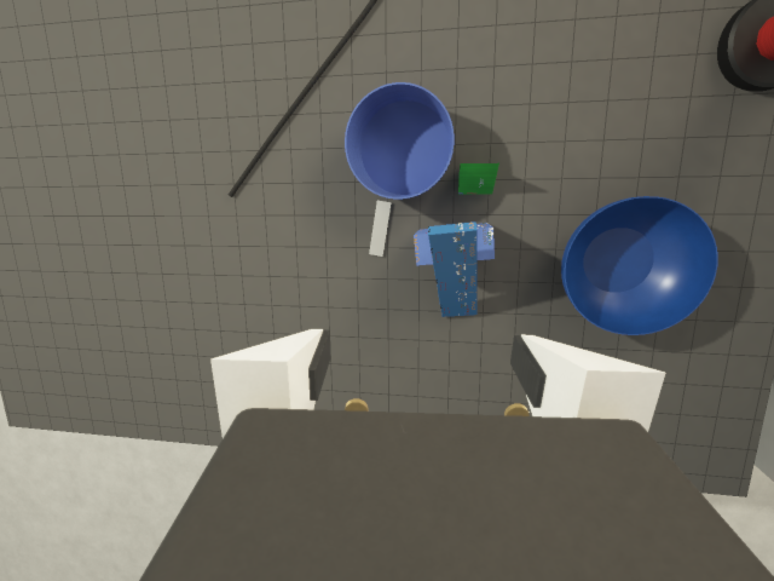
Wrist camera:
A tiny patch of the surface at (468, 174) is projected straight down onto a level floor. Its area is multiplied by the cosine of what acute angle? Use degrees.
62

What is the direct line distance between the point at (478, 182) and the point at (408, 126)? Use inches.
4

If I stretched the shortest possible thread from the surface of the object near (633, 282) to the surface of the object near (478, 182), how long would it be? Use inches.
4

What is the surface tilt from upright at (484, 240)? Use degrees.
90

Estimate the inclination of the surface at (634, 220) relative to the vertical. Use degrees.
55

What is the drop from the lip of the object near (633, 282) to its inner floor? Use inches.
2

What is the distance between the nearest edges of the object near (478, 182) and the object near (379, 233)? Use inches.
3

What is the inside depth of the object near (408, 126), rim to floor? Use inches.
2

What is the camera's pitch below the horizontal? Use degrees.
74

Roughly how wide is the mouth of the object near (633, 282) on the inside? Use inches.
6

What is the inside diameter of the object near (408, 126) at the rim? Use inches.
5

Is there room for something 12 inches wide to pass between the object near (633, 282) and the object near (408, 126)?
No.

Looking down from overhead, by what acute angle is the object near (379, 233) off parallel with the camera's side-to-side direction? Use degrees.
81

